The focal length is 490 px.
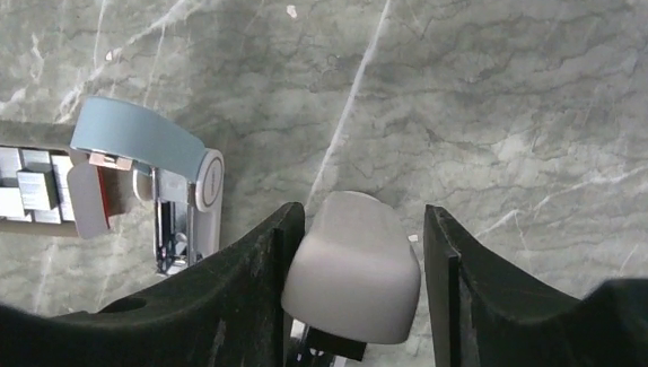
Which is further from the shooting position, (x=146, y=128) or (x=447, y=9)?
(x=447, y=9)

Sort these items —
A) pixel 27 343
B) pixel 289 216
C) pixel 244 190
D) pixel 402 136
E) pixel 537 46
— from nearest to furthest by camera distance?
pixel 27 343 < pixel 289 216 < pixel 537 46 < pixel 402 136 < pixel 244 190

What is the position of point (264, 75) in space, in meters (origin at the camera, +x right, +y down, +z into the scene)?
(-0.024, -0.044, 0.203)

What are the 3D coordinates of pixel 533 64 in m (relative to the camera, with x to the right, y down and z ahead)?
(0.083, -0.047, 0.182)

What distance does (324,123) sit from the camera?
20.6 centimetres

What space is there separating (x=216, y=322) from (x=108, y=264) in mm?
192

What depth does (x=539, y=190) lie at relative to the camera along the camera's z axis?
0.656 ft

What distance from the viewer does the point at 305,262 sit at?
0.379ft

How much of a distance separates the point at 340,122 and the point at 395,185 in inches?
1.42

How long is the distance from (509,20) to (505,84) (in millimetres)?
25

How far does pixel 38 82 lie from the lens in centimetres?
22.1

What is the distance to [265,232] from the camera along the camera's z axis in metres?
0.122

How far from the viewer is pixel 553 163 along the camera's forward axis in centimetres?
19.5

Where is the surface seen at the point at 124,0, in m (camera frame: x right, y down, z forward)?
(-0.079, -0.073, 0.201)

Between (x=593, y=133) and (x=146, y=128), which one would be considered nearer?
(x=146, y=128)

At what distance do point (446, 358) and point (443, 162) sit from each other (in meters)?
0.113

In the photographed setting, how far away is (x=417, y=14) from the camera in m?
0.183

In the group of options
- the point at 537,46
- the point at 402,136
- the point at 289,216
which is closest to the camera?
the point at 289,216

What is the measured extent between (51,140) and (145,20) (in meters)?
0.072

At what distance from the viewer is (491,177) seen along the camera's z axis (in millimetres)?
202

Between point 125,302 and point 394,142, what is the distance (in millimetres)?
139

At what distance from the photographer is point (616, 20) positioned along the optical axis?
17.1 cm

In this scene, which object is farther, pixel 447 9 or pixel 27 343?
pixel 447 9
